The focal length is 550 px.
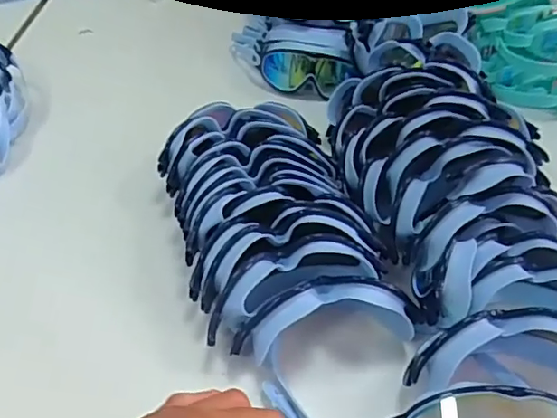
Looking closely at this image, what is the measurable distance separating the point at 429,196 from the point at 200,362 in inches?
9.31

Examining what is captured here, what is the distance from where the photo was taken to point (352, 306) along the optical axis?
0.460m

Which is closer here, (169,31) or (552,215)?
(552,215)

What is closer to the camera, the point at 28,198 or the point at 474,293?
the point at 474,293

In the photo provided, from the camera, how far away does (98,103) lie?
691mm

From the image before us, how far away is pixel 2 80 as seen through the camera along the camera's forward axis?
617 millimetres

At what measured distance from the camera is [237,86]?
2.461ft

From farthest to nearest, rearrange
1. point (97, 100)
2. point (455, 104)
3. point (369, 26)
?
point (97, 100), point (369, 26), point (455, 104)

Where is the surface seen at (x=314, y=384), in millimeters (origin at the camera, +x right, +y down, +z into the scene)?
(27, 131, 407)

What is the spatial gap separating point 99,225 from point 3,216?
3.51 inches

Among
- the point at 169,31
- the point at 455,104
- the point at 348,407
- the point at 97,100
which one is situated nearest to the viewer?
the point at 348,407

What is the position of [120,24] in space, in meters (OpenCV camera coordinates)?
(-0.245, -0.285, 0.847)

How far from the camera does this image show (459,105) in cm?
49.2

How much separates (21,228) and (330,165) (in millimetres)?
297

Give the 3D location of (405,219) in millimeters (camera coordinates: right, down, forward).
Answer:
(106, 9, 456)

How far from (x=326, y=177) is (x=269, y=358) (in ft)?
0.616

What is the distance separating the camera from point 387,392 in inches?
15.88

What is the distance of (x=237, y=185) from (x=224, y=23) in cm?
46.6

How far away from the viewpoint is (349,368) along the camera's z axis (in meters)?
0.419

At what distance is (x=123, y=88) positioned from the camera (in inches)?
28.63

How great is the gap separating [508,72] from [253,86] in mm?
355

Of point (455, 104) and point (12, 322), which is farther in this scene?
point (455, 104)

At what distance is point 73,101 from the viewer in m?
0.683
